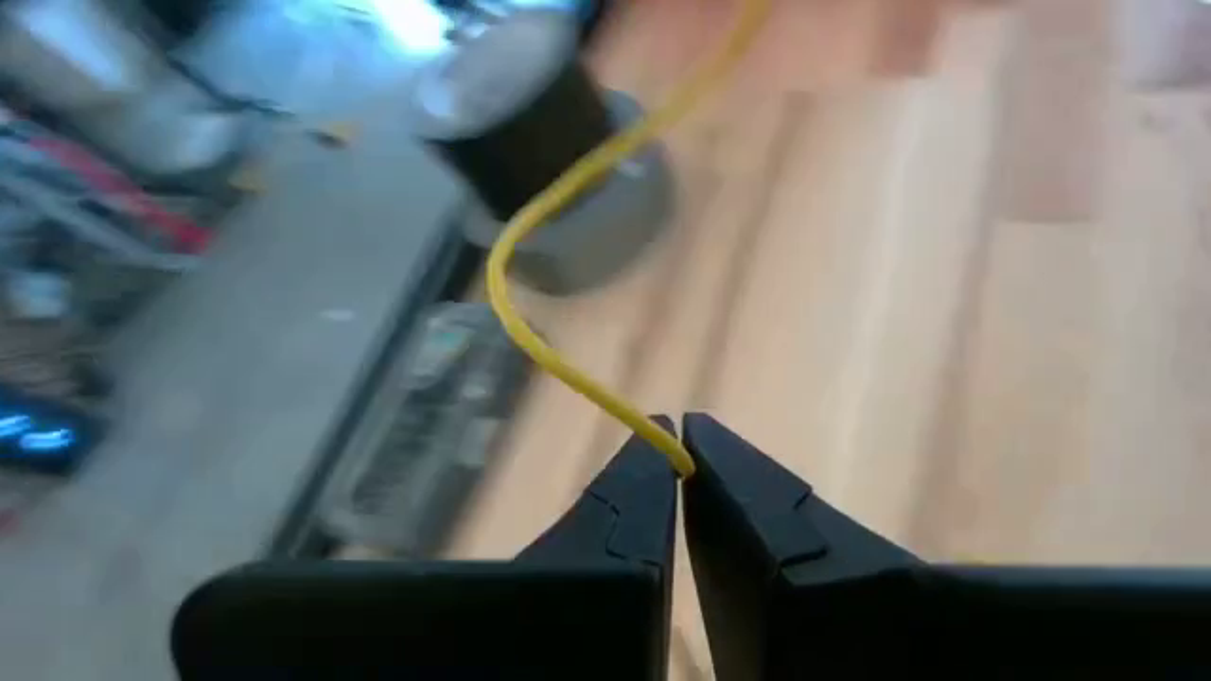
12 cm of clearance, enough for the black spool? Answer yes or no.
yes
